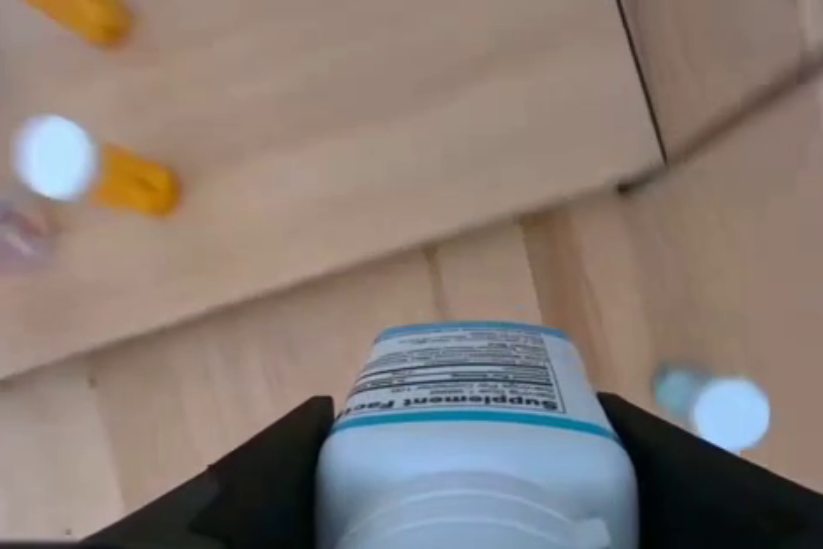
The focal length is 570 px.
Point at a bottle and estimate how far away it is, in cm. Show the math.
Location: (366, 511)
Edge pixels: (319, 477), (633, 477)
Span in the image = 633 − 319 = 314 px
Real span ≈ 4.4 cm
Depth = focal length × real span ÷ span in the image = 570 × 4.4 ÷ 314 = 8.0 cm
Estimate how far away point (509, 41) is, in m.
0.222
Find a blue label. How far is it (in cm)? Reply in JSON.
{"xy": [470, 373], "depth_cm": 9.4}
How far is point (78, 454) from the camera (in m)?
0.306
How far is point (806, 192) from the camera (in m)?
0.254
